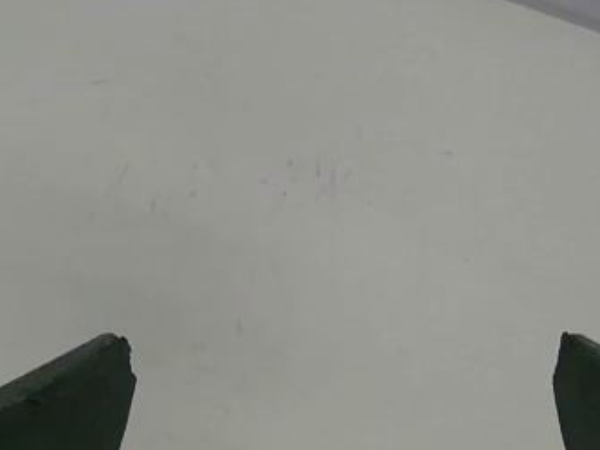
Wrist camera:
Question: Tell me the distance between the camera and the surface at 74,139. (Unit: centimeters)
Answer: 46.6

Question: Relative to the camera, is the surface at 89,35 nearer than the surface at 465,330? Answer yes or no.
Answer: No

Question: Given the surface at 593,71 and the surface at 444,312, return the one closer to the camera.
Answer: surface at 444,312

